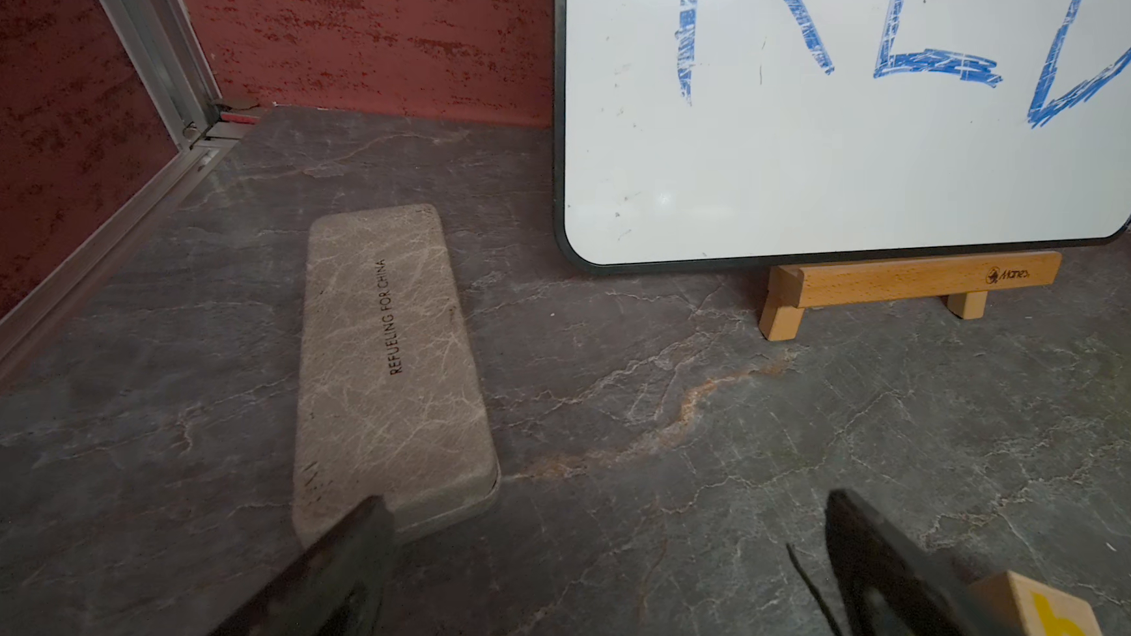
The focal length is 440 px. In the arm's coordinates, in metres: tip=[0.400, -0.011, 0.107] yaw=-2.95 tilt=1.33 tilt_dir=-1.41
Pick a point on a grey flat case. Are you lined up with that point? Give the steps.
Grey flat case: pixel (392, 364)
Where the gripper would land if lowered straight down: (570, 631)
Error right in the picture ≈ -0.082 m
Error up in the picture ≈ 0.073 m
Picture right, in the arm's axes = (cos(yaw), sin(yaw)) = (cos(-2.95), sin(-2.95)) = (-0.982, -0.190)
Picture up, in the arm's axes = (-sin(yaw), cos(yaw)) = (0.190, -0.982)
Move = error right × picture right + error up × picture up = -0.082 × (-0.982, -0.190) + 0.073 × (0.190, -0.982) = (0.094, -0.056) m
Goal = tip + move = (0.400, -0.011) + (0.094, -0.056) = (0.494, -0.067) m
Distance to move = √(0.094² + (-0.056)²) = 0.109 m
Lined up (within 0.02 m)? 0.109 ≥ 0.02, so no
